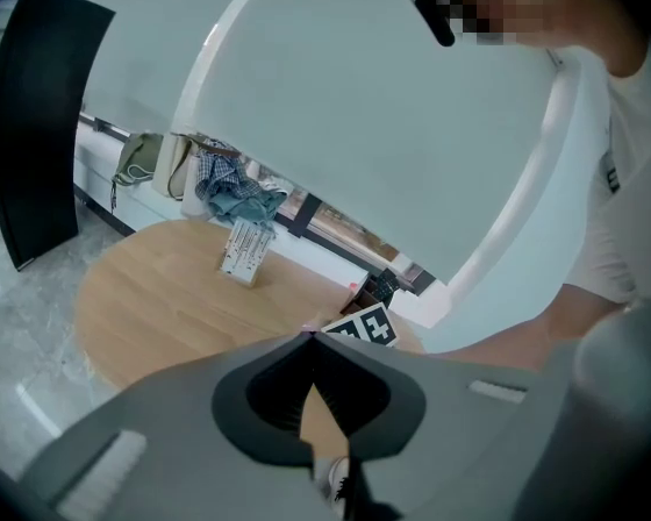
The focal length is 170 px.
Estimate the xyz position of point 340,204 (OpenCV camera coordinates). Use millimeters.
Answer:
(70, -263, 792)

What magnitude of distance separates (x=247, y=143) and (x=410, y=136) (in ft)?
2.432

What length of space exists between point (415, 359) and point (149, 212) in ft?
3.118

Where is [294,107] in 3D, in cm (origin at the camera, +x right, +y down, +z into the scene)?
(-12.0, -64.4, 57.6)

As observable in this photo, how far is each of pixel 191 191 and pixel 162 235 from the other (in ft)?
0.668

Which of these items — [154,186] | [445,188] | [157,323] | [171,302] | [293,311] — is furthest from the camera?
[445,188]

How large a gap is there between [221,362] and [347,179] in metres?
0.798

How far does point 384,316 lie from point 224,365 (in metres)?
0.255

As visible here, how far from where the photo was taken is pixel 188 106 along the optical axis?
51.5cm

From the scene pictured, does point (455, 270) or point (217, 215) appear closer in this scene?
point (217, 215)

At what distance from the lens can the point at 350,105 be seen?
57.1cm

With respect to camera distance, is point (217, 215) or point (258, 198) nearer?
point (217, 215)

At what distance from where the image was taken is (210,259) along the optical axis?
388 millimetres

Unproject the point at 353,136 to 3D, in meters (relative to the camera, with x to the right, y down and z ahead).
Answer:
(0.129, -0.523, 0.640)

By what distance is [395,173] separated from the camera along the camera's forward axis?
2.338 ft

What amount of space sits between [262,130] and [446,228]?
1.026m

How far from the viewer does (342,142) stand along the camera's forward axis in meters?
0.654

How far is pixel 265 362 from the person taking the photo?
6.8cm

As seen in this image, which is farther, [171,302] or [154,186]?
[154,186]

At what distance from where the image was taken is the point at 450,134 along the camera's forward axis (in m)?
0.604

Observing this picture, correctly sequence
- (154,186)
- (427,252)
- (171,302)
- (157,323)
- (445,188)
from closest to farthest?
1. (157,323)
2. (171,302)
3. (154,186)
4. (445,188)
5. (427,252)

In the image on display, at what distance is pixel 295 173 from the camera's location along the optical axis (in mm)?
731

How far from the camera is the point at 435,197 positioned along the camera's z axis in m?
0.755
